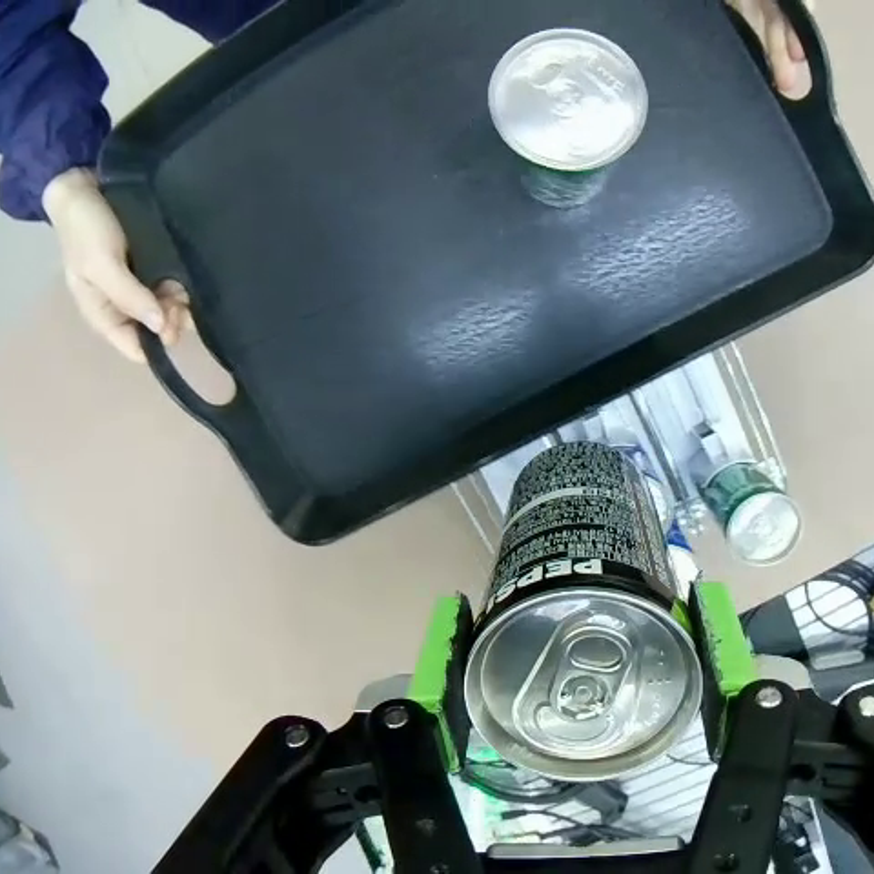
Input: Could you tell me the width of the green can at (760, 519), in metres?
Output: 0.047 m.
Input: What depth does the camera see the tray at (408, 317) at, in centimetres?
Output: 37.8 cm.
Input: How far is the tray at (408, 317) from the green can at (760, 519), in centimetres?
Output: 25.7 cm.
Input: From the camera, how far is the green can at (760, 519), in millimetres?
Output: 414 mm.
